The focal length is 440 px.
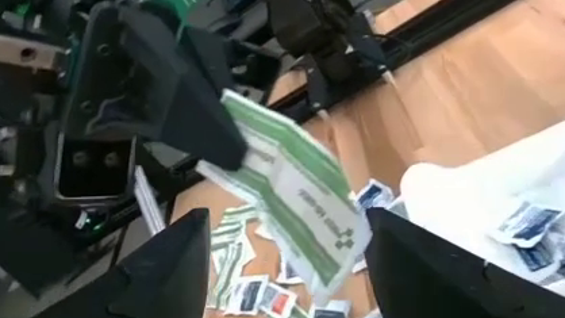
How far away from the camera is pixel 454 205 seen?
396 mm

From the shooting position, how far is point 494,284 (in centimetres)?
6.9

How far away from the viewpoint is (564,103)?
43.0cm

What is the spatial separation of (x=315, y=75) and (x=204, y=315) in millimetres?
393

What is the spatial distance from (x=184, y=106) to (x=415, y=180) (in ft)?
0.839

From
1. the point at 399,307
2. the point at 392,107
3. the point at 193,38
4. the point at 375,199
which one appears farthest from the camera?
the point at 392,107

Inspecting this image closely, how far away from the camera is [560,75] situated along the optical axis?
45.4 centimetres

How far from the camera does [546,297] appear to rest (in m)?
0.066

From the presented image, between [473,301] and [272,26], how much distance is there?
21.85 inches

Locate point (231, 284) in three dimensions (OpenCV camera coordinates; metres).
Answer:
(-0.062, 0.152, 0.529)

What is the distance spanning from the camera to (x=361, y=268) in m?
0.436

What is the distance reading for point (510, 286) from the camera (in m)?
0.068

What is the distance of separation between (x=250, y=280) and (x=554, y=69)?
39.7 cm

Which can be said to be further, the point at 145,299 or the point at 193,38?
the point at 193,38

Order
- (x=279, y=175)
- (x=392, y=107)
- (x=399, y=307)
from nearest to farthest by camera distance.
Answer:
(x=399, y=307), (x=279, y=175), (x=392, y=107)

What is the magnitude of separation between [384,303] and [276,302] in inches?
15.54

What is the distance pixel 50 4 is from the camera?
189mm

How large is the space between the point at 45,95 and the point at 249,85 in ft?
0.367

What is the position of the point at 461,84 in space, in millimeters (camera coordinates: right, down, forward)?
(211, -88, 531)

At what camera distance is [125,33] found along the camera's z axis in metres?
0.166

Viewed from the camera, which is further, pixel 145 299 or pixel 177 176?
pixel 177 176

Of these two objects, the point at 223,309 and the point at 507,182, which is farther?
the point at 223,309

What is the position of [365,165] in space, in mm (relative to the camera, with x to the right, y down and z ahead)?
(99, 8, 536)
